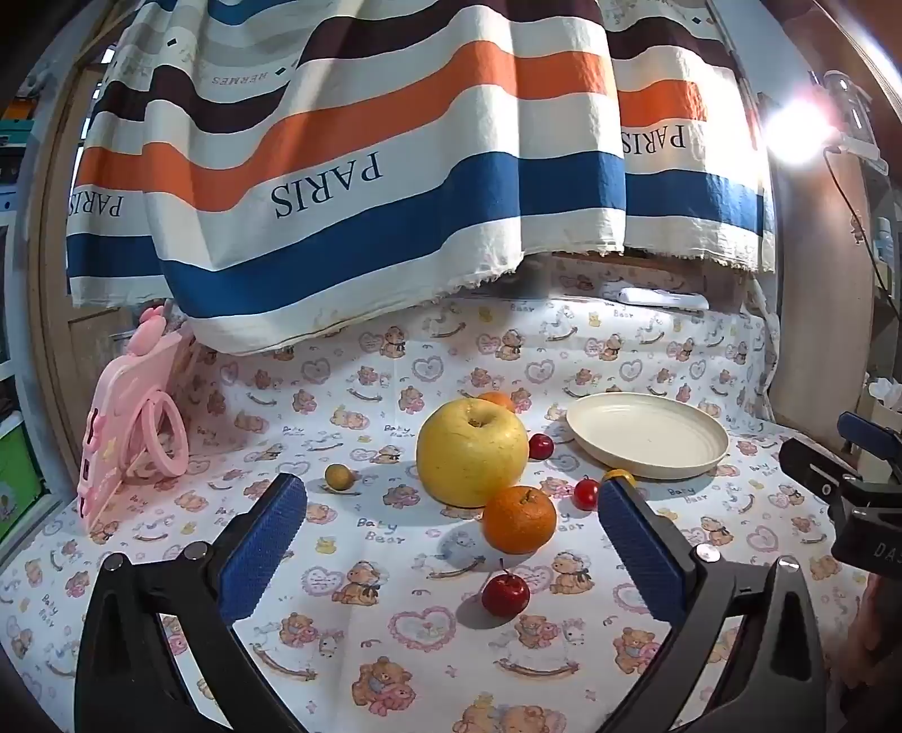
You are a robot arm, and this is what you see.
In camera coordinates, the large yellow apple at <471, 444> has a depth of 24 centimetres.
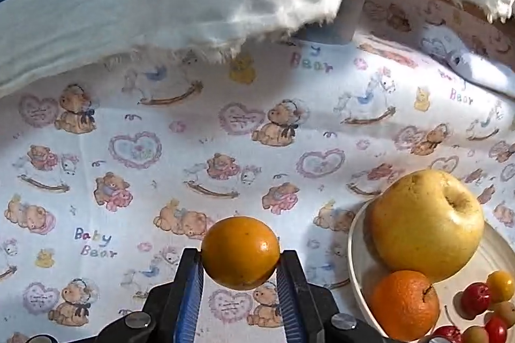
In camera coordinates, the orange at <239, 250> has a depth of 11 centimetres.
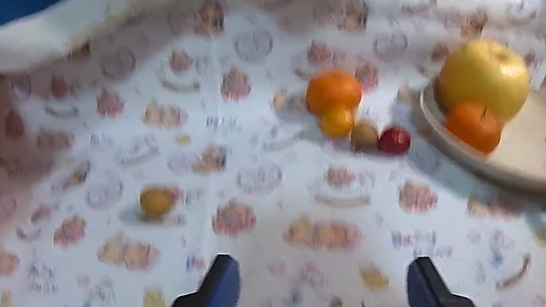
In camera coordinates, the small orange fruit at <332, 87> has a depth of 32 centimetres.
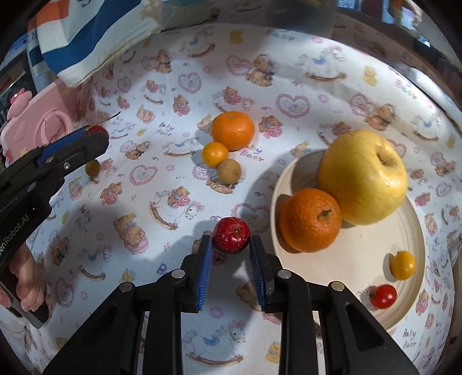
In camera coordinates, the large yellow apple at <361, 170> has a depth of 10 centimetres.
